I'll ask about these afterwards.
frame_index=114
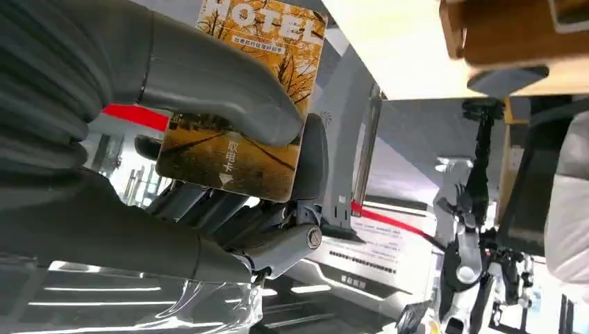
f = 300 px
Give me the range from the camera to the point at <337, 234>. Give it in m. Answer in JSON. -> {"result_m": 1.30}
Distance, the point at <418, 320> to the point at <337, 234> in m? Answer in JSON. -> {"result_m": 4.52}
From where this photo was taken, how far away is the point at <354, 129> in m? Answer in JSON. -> {"result_m": 1.42}
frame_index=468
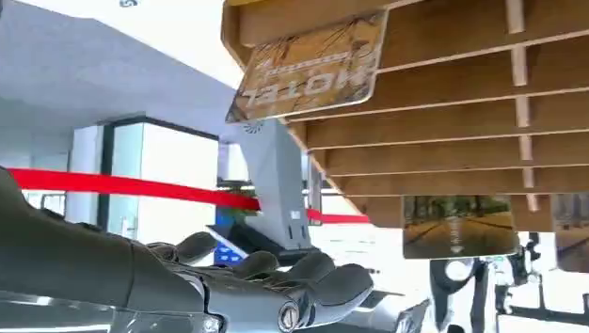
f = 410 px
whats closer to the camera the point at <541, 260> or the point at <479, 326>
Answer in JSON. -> {"result": "point at <479, 326>"}
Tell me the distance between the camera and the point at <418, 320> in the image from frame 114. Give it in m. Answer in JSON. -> {"result_m": 4.82}
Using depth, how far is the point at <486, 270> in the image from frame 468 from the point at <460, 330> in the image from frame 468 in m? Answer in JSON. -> {"result_m": 0.32}
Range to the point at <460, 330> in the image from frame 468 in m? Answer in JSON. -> {"result_m": 1.85}
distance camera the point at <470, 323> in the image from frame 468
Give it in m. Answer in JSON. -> {"result_m": 1.82}
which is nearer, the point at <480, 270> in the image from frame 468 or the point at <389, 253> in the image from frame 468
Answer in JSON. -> {"result": "point at <480, 270> in the image from frame 468"}
